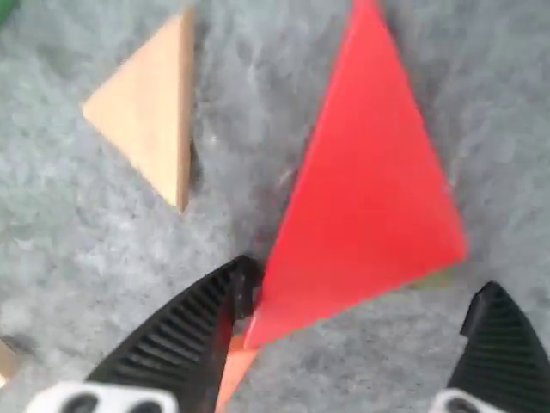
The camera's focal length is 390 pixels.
In the real scene, pixel [144, 178] and pixel [42, 77] are separated by 3.4 cm, point to point.
In terms of distance to the camera, between pixel [125, 55] and pixel [266, 324] the larger belongs to pixel [266, 324].
Of the two, pixel [178, 241] and pixel [106, 53], the farther is pixel [178, 241].
The distance between the lens and pixel [42, 77] is 9.6 cm.
The z-distance from the camera to pixel [144, 178] is 10.6 cm.
As far as I can tell, pixel [37, 147] is 10.3 cm from the camera.
The estimated distance from pixel [106, 53] to pixel [178, 241] is 5.2 cm.
The Euclidean distance from pixel [37, 147] to pixel [266, 324] measures 8.2 cm.
